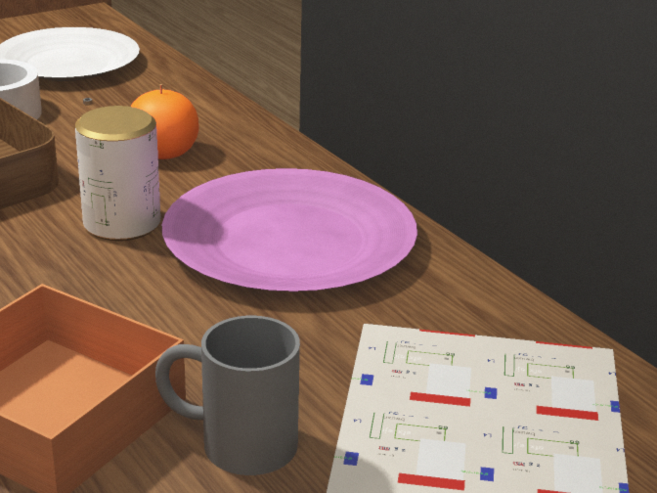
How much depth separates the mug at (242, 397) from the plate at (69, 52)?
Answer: Approximately 73.9 cm.
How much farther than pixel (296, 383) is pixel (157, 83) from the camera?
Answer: Pixel (157, 83) is 64.1 cm farther back.
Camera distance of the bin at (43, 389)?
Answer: Close to 91.5 cm.
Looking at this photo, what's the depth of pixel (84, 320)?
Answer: It's roughly 93.8 cm from the lens.
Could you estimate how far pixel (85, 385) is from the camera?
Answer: About 92.1 cm.
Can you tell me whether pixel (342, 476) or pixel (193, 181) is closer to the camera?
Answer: Pixel (342, 476) is in front.
